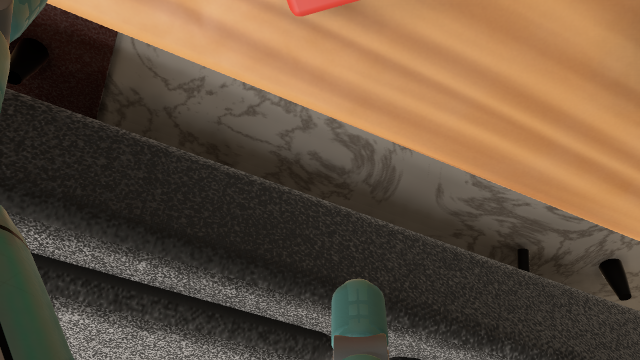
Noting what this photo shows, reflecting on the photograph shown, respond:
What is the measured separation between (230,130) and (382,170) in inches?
16.26

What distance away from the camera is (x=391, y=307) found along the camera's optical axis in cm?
110.4

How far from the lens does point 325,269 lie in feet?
3.553

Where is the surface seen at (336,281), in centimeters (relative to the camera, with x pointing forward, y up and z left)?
(107.8, -20.1, -3.3)

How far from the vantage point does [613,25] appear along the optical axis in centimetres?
27.6

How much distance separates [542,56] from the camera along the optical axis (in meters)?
0.288

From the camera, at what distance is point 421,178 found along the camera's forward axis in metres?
1.471

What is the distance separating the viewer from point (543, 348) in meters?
1.223

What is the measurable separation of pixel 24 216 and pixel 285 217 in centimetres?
47.7

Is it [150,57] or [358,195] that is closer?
[150,57]

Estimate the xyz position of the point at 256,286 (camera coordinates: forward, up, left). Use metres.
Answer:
(1.023, -0.200, 0.119)

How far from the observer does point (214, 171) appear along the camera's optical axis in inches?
44.49

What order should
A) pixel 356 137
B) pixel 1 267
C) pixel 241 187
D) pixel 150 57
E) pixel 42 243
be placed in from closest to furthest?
pixel 1 267, pixel 42 243, pixel 241 187, pixel 150 57, pixel 356 137

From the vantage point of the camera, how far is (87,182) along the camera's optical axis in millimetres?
969

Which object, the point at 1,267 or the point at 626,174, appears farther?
the point at 626,174

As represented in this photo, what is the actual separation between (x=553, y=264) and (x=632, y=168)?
1.499 meters

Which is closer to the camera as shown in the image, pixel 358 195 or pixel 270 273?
pixel 270 273

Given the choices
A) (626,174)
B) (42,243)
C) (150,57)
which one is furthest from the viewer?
(150,57)

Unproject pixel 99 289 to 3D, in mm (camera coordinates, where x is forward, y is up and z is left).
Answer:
(976, -196, 395)

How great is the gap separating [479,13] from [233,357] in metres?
0.941

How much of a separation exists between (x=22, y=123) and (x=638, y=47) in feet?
3.291

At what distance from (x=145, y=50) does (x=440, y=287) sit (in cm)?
84.2

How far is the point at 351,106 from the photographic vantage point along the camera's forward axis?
31.1 cm
